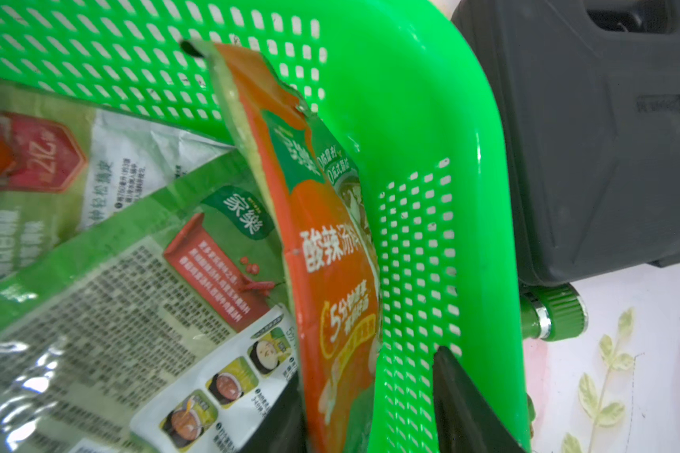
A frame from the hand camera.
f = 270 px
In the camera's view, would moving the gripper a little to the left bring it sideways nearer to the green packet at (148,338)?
Yes.
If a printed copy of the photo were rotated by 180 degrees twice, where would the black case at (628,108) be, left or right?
Right.
